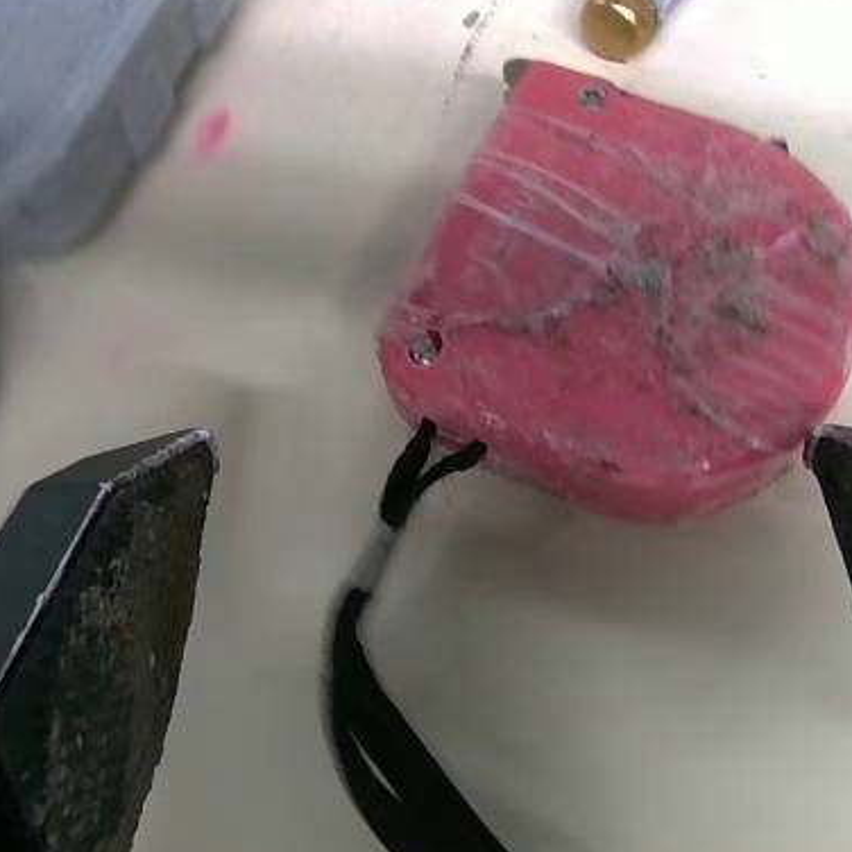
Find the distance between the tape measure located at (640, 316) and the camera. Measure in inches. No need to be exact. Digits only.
4
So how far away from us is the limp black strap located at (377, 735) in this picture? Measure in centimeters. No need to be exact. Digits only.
10
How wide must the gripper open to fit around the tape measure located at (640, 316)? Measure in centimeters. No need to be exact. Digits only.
5
